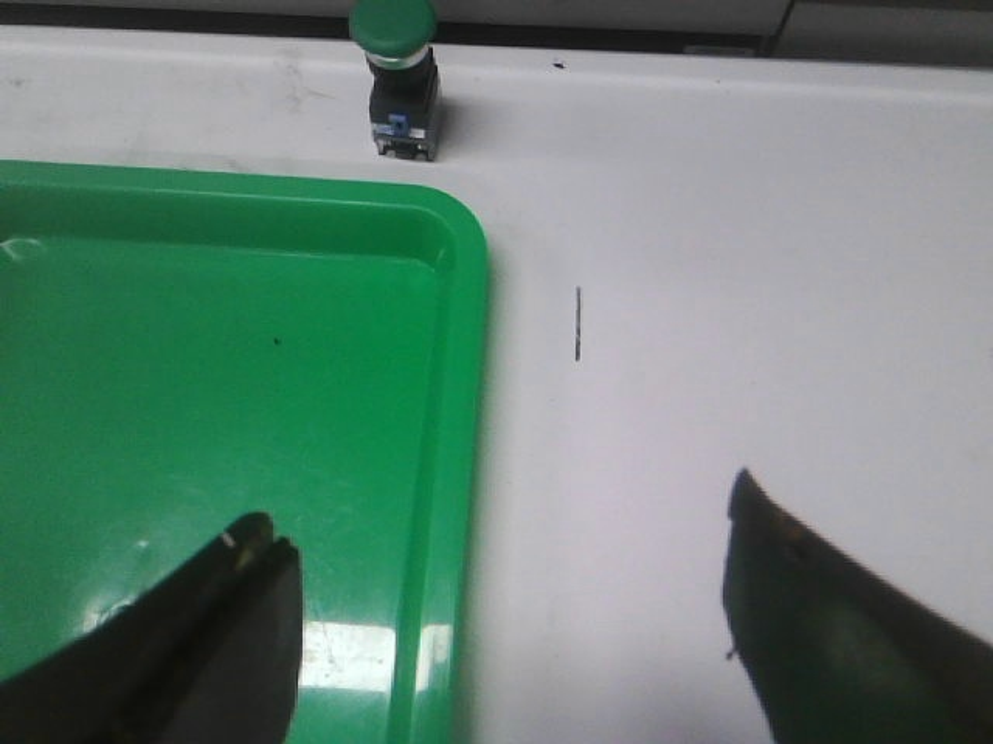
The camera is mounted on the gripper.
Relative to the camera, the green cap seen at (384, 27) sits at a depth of 32.6 centimeters.
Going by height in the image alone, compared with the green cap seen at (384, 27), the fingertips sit lower.
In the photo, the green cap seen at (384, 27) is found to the left of the gripper.
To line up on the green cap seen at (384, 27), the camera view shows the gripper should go up.
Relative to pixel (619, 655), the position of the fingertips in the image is higher.
